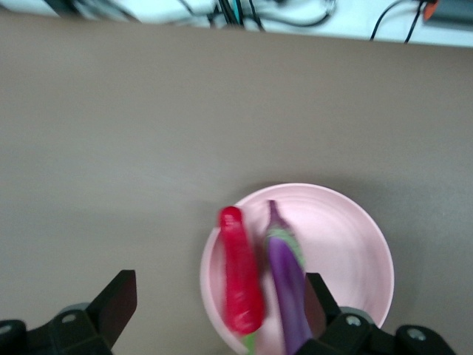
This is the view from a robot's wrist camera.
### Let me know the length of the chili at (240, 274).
About 12.8 cm, I think.

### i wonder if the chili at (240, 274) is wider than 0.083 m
no

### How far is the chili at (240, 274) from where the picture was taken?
The camera is 28.4 cm from the chili at (240, 274).

